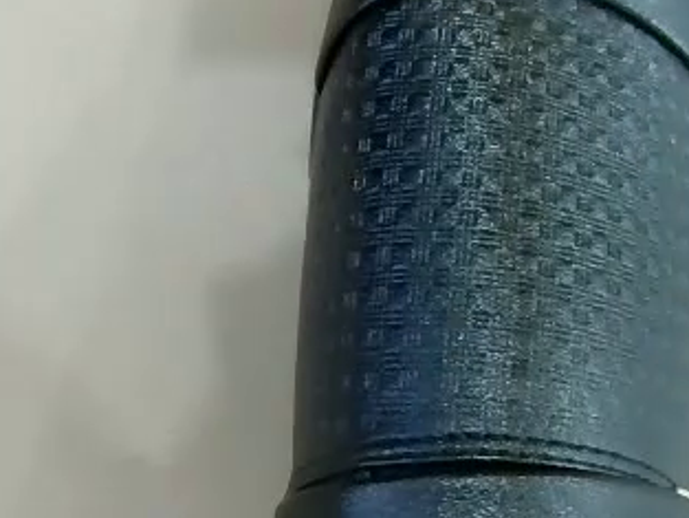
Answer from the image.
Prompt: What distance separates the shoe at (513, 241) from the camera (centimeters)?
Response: 11.0

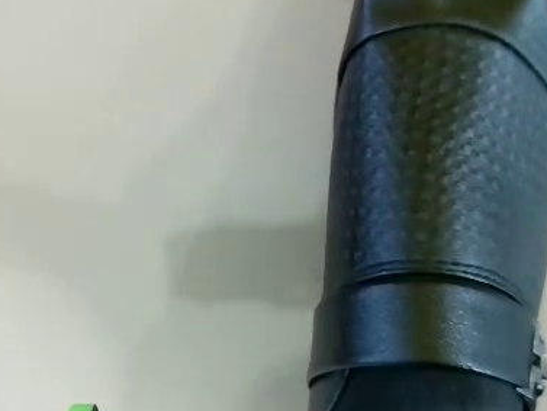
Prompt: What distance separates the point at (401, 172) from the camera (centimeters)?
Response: 14.6

